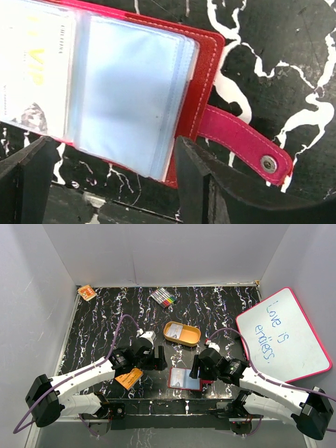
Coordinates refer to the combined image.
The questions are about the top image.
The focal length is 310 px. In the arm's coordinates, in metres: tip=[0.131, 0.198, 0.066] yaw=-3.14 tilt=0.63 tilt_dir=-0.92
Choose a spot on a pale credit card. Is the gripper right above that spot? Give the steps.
Pale credit card: pixel (30, 76)
Where the gripper would land: (142, 112)
Offset right in the image ≈ -0.083 m
Offset up in the image ≈ 0.013 m
Image right, in the arm's axes = (cos(yaw), sin(yaw)) = (cos(-3.14), sin(-3.14)) = (-1.000, -0.002)
Image up, in the arm's axes = (-sin(yaw), cos(yaw)) = (0.002, -1.000)
Move = offset right * image right + offset up * image up = -0.083 * (-1.000, -0.002) + 0.013 * (0.002, -1.000) = (0.083, -0.013) m
New position = tip + move = (0.131, 0.198) + (0.083, -0.013) = (0.214, 0.185) m
Distance to move = sqrt(0.083^2 + (-0.013)^2) = 0.084 m
Lined up (within 0.02 m)? 0.084 >= 0.02, so no
